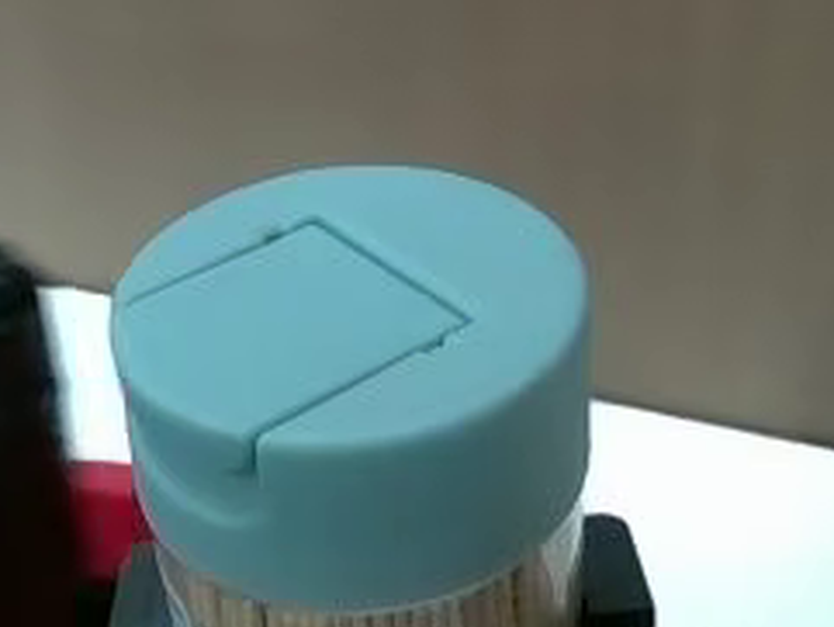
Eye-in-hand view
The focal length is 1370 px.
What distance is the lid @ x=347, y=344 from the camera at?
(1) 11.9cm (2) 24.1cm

1

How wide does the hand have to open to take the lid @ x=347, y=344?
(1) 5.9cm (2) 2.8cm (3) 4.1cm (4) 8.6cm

3

